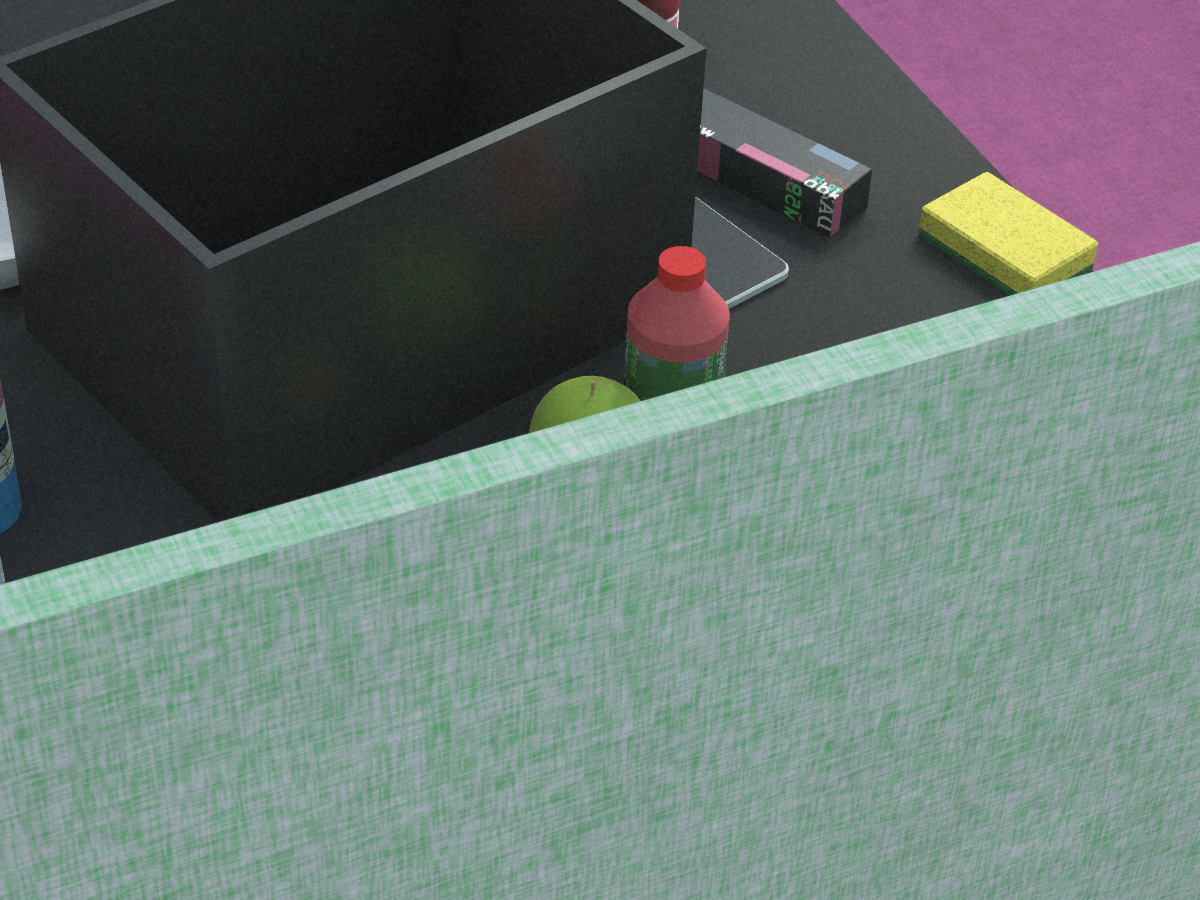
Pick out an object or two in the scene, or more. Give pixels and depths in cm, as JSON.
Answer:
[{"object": "box", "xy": [780, 167], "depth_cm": 182.8}, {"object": "bottle", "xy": [675, 328], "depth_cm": 158.1}]

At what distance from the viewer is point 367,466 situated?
1.625 m

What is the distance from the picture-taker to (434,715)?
932 millimetres

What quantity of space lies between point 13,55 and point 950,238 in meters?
0.674

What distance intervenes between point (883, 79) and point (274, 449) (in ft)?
2.210

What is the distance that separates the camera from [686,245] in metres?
1.718

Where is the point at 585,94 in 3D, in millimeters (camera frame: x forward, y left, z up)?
(1569, 9, 224)

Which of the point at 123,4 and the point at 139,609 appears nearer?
the point at 139,609

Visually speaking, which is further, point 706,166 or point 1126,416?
point 706,166

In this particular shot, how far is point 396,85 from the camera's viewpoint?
1.811 meters

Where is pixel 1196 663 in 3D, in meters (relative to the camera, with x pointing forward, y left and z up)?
(1.148, -0.275, -0.099)

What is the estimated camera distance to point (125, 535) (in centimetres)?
157.8

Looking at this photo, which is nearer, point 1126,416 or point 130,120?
point 1126,416

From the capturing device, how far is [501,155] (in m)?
1.540

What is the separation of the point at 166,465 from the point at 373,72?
13.79 inches

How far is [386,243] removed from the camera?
151.6 centimetres

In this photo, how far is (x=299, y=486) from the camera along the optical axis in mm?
1591

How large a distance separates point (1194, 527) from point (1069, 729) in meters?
0.121
